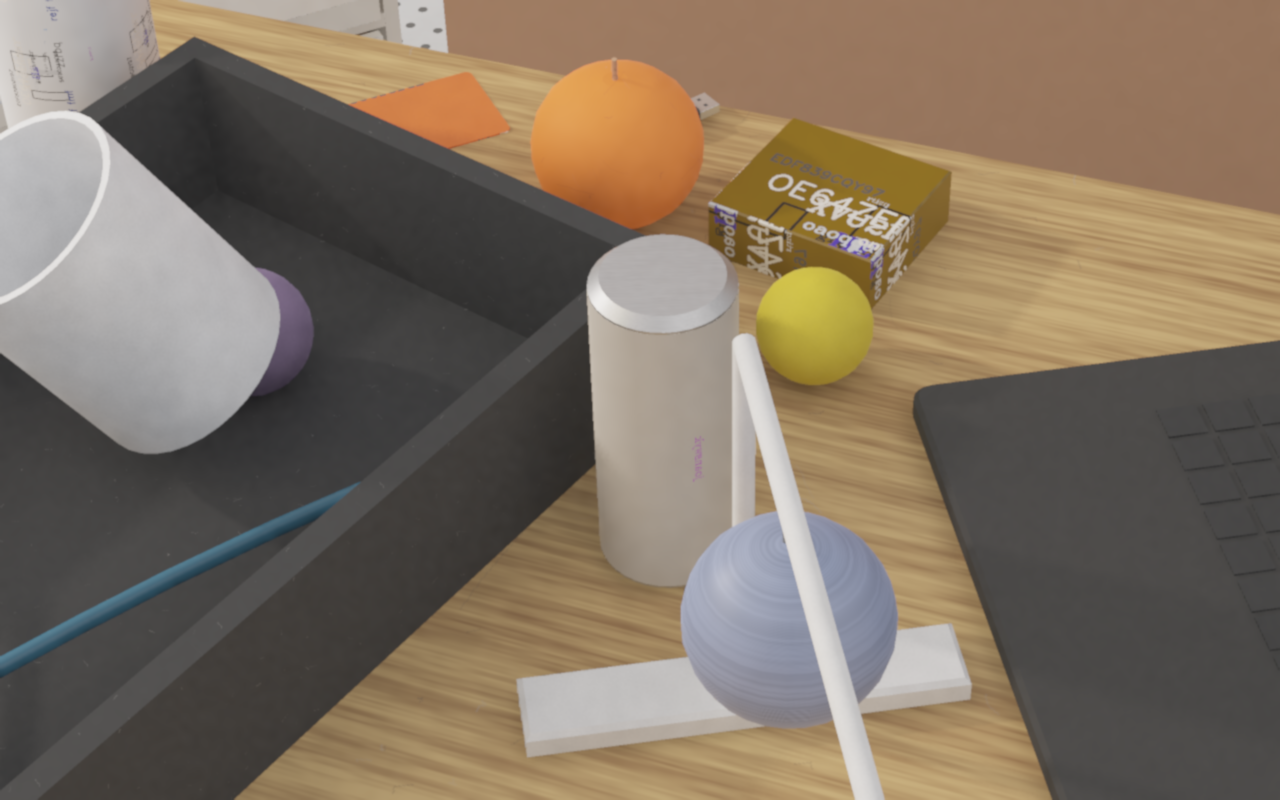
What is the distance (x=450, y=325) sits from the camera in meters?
1.047

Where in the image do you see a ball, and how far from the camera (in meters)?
(814, 326), 0.984 meters

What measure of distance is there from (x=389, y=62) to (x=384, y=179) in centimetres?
17.7

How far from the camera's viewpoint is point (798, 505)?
0.719 metres

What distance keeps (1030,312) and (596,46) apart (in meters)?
0.647

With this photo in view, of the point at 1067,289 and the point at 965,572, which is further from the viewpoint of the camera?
the point at 1067,289

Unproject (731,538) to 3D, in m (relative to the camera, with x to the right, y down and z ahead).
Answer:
(0.028, 0.042, 0.750)

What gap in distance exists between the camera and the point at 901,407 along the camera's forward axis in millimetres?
1006

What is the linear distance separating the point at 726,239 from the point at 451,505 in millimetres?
224

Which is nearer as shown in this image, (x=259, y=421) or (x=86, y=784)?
(x=86, y=784)

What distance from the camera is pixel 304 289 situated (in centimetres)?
106.7

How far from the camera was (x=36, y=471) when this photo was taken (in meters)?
0.986

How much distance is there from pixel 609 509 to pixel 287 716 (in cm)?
14.1

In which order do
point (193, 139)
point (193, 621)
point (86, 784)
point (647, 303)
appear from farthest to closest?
1. point (193, 139)
2. point (193, 621)
3. point (647, 303)
4. point (86, 784)

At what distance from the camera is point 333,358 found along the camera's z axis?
1.033 m

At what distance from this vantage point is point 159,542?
95.5 cm

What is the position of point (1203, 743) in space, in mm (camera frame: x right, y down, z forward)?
(195, 119, 856)

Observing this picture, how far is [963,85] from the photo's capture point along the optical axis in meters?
1.549

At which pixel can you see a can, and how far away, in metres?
(662, 403), 0.866 metres
